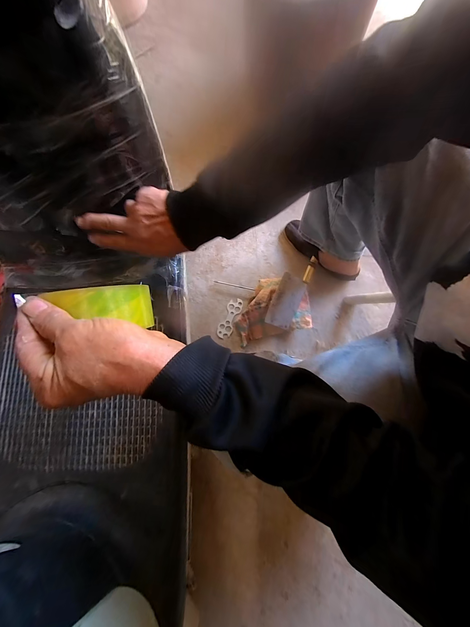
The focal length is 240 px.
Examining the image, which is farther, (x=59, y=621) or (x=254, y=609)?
(x=254, y=609)

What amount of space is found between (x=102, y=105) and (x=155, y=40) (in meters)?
1.056

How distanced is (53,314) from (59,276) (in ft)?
0.895

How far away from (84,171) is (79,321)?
217mm

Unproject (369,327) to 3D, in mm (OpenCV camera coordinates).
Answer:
(398, 42, 697)

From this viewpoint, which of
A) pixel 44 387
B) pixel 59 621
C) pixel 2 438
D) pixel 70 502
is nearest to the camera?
pixel 44 387

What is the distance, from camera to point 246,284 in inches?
28.20

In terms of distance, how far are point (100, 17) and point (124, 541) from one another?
0.553 metres

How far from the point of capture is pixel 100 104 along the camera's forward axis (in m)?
0.236

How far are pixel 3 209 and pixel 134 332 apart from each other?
0.279 meters

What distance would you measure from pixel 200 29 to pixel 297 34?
0.568m

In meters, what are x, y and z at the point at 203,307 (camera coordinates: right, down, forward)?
(-0.093, -0.017, 0.704)

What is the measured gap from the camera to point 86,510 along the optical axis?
31.6 centimetres

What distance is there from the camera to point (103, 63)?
0.705 ft

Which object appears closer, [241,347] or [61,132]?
[61,132]

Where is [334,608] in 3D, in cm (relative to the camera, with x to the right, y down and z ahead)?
(25.5, 75.7, 60.7)

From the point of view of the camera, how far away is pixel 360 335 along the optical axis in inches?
27.10

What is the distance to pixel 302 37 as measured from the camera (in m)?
0.635

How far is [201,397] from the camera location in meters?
0.170

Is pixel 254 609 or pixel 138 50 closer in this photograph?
pixel 254 609

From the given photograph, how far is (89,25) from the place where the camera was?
0.632 ft

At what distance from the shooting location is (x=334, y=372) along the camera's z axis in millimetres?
310

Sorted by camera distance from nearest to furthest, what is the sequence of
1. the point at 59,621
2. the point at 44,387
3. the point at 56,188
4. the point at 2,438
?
the point at 44,387 → the point at 59,621 → the point at 56,188 → the point at 2,438
